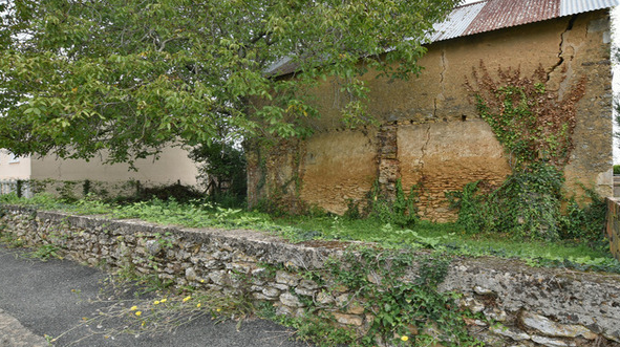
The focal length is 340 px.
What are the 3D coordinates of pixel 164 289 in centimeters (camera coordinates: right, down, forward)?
(-163, 132, 402)

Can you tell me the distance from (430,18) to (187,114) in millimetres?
5796

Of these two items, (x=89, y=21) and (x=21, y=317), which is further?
(x=89, y=21)

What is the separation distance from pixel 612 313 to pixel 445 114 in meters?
6.40

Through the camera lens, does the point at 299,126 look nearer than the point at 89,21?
No

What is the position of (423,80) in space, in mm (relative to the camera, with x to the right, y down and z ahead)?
(2745, -2243, 8071)

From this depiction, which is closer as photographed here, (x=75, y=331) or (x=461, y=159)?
(x=75, y=331)

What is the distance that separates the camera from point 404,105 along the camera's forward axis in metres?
8.32

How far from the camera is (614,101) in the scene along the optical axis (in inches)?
216

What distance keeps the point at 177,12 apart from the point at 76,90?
2.28 m

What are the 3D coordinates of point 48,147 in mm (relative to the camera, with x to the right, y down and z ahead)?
(-6727, -674, 9484)

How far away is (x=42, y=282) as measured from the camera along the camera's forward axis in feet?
15.2

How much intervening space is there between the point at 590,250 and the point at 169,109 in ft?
26.6

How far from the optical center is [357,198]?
9036mm

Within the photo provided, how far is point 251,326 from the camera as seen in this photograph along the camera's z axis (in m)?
3.12

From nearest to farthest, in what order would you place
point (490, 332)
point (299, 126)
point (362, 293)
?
point (490, 332), point (362, 293), point (299, 126)

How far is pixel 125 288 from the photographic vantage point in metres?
4.17

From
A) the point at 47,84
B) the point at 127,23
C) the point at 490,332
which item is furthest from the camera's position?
the point at 127,23

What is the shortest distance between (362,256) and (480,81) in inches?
250

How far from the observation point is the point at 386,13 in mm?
5914

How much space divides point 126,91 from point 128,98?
494 mm

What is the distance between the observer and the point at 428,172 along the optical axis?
7.97 meters

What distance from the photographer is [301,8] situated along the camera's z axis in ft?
21.1
